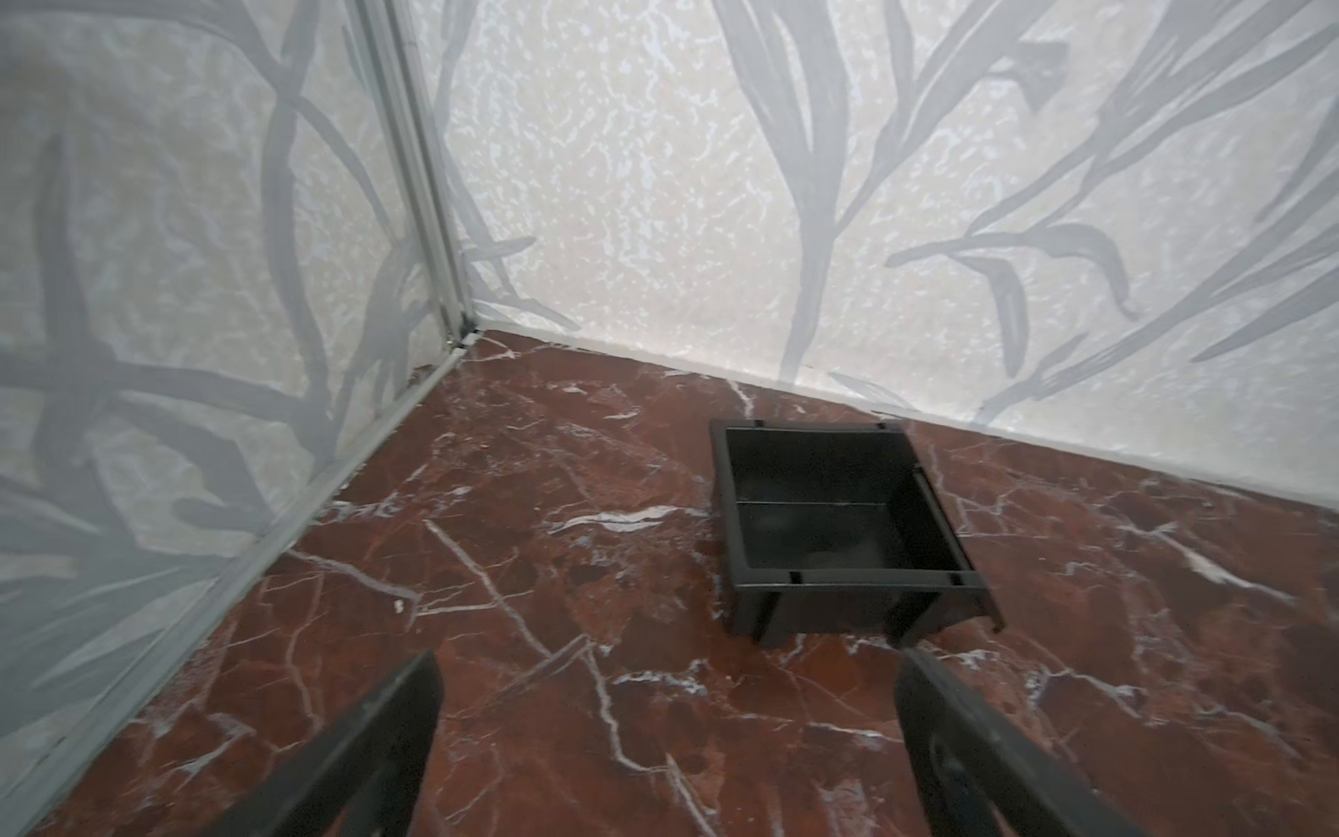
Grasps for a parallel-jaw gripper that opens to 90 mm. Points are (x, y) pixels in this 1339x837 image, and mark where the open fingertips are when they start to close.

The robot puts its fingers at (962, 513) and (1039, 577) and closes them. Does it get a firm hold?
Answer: No

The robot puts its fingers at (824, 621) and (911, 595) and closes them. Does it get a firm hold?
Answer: No

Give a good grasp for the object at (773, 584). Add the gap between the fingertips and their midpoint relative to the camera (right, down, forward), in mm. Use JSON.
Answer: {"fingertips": [[855, 654], [880, 566]], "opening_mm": 60, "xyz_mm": [118, 105, 275]}

